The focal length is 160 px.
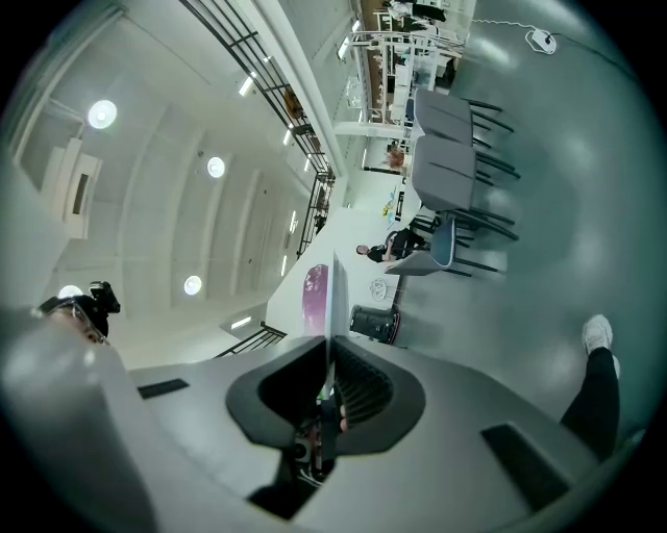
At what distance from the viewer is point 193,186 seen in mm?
3841

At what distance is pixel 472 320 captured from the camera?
1.162 m

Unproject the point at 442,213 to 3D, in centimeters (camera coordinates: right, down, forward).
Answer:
(183.4, -80.9, 222.5)

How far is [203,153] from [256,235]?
13.725 ft

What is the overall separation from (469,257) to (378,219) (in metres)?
2.922

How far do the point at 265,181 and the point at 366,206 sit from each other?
4827 mm

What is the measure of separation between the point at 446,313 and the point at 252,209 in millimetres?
7517

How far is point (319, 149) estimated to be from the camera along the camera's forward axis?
486.1 cm

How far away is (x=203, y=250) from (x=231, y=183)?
276.6 cm

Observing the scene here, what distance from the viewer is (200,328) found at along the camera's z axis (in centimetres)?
396.7

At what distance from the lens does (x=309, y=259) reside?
4.571 meters

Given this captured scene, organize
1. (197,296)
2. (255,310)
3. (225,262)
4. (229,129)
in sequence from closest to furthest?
1. (229,129)
2. (197,296)
3. (225,262)
4. (255,310)

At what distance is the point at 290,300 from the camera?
476.4 cm

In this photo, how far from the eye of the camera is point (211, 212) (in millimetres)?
4761

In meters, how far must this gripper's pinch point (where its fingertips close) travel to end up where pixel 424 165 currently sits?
0.998

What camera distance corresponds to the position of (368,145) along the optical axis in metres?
7.608

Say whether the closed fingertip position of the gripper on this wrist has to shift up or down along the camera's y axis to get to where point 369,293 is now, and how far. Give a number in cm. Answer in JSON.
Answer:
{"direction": "down", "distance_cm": 74.4}

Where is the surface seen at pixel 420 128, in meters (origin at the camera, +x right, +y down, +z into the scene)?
(0.712, -1.074, 0.927)

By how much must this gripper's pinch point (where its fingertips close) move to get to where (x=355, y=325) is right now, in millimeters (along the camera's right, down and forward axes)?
(588, 1428, 3442)

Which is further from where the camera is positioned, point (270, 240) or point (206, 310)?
point (270, 240)

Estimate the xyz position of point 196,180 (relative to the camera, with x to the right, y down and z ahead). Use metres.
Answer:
(-4.417, -2.700, 3.865)

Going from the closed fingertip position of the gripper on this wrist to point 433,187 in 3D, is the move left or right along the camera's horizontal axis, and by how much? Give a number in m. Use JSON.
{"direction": "right", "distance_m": 0.583}

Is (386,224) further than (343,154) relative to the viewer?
No

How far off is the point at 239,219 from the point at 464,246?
23.660 feet

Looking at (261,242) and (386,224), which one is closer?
(386,224)

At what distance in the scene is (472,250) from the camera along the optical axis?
126.8 centimetres

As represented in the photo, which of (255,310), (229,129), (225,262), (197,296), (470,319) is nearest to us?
(470,319)
